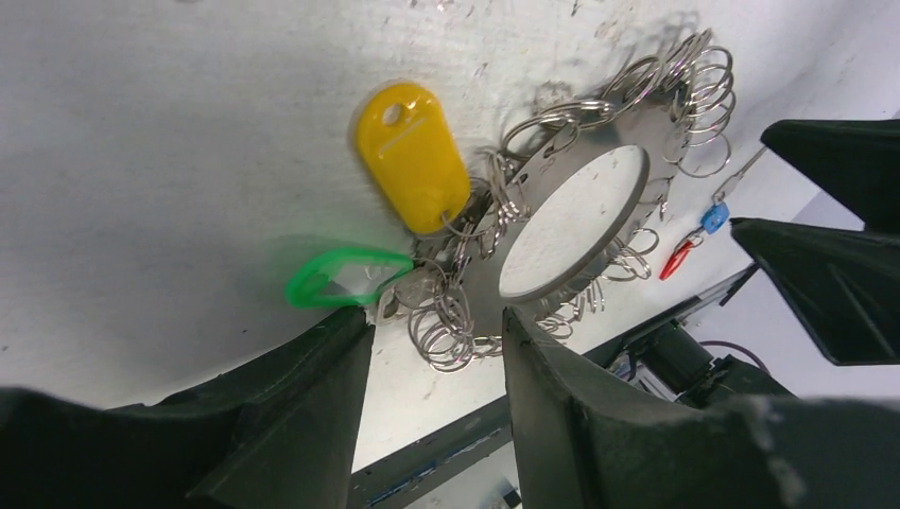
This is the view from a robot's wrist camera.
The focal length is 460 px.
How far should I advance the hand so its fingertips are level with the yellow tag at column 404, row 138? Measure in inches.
Measured along the approach axis, the fingertips are short of the yellow tag at column 404, row 138 by 0.4in.
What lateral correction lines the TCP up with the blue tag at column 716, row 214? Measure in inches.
Compared with the fingertips, the blue tag at column 716, row 214 sits off to the side by 8.0in right.
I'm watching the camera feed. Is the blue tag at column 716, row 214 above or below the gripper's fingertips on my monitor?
The blue tag at column 716, row 214 appears above the gripper's fingertips in the photo.
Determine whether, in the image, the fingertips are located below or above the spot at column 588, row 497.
In the image, the fingertips are above the spot at column 588, row 497.
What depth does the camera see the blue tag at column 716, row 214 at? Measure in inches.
The camera sees the blue tag at column 716, row 214 at a depth of 13.3in.
